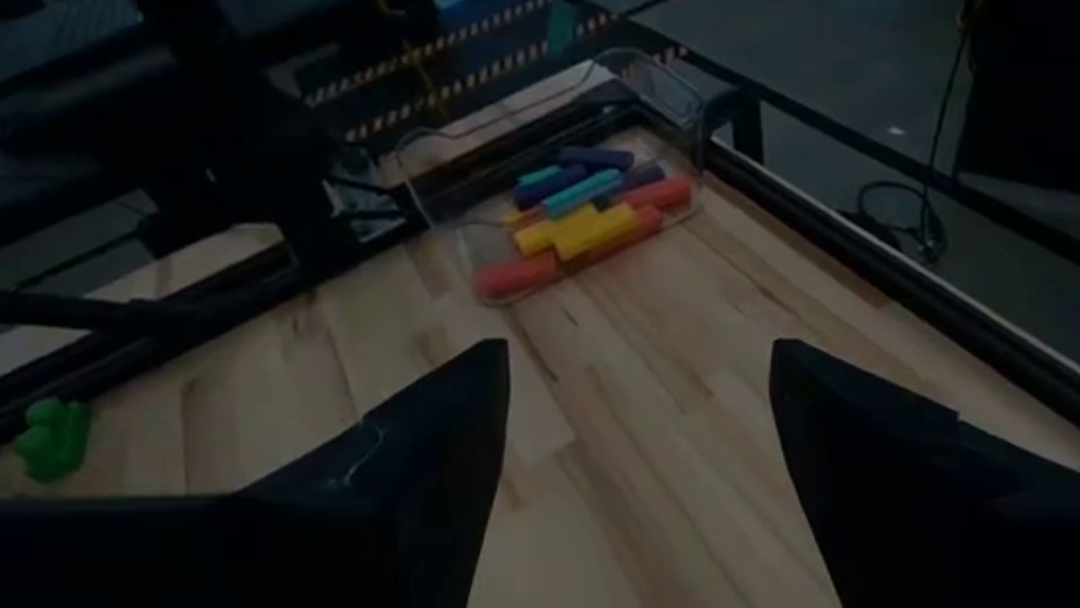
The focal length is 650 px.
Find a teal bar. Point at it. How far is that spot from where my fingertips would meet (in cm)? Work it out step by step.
Where the fingertips would meet: at (645, 366), depth ≈ 10.9 cm
Teal bar: at (575, 195), depth ≈ 59.8 cm
Ahead = object depth - fingertip depth = 59.8 - 10.9 = 48.9 cm
Right of the fingertips ≈ -1.8 cm
Down from the fingertips ≈ -7.6 cm
Straight-line distance = √(ahead² + right² + down²) = √(48.9² + (-1.8)² + (-7.6)²) = 49.5 cm
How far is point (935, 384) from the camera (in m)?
0.424
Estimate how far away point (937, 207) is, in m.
1.698
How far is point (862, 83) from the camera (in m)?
2.217
